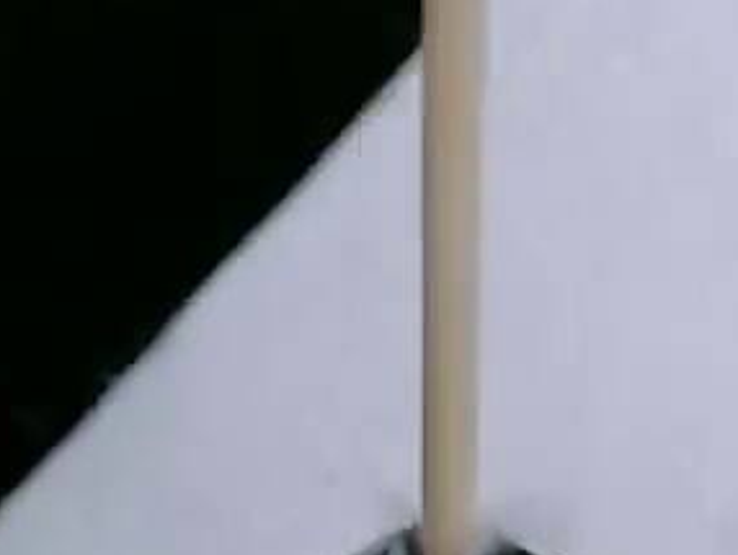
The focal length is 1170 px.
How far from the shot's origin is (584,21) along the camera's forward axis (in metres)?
0.38

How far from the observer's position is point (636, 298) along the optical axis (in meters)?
0.34

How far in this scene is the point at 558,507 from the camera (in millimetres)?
333

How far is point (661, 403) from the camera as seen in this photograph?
1.089 ft

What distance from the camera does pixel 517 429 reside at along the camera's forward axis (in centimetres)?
34.6

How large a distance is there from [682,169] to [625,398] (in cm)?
7.3

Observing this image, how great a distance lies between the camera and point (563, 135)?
372mm

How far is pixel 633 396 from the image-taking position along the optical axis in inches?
13.23

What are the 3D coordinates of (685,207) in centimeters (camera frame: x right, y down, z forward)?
(9.5, -2.1, 34.8)

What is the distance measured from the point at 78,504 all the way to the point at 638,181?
20.7 cm

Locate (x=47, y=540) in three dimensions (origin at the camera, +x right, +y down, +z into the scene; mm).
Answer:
(-104, 86, 388)

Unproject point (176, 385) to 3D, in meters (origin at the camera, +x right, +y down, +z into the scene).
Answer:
(-0.062, 0.035, 0.388)

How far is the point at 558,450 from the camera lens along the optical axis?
33.9cm

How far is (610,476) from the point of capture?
33.1cm
